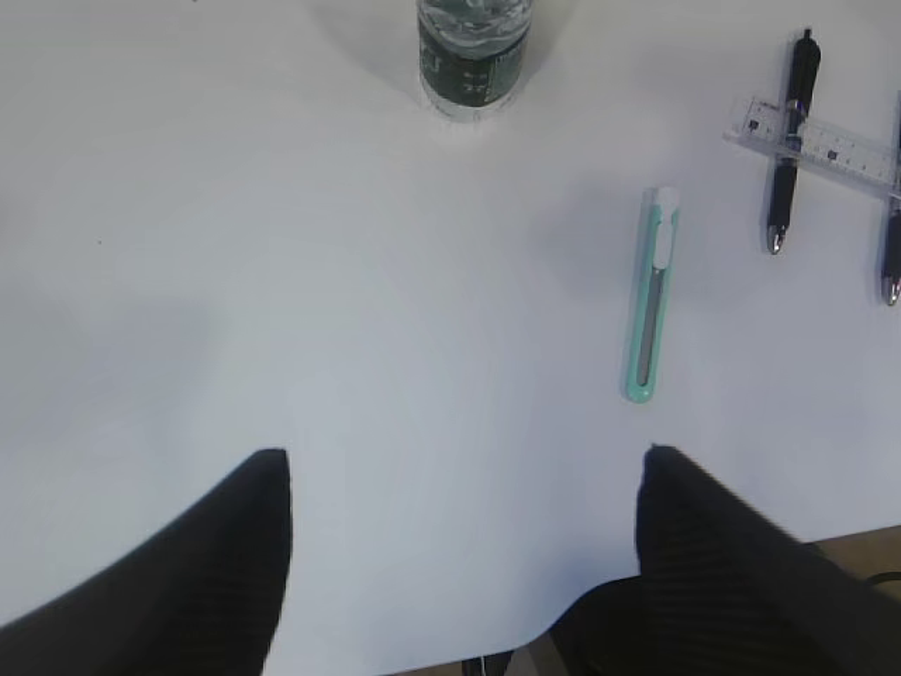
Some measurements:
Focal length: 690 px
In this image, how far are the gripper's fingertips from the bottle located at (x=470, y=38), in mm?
approximately 272 mm
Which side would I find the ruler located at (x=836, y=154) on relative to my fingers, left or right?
right
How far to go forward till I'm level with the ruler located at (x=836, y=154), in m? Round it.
approximately 0.34 m
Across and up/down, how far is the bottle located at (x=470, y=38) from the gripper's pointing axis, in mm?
right: 6 mm and up: 77 mm
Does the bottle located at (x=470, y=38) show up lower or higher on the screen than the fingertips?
higher
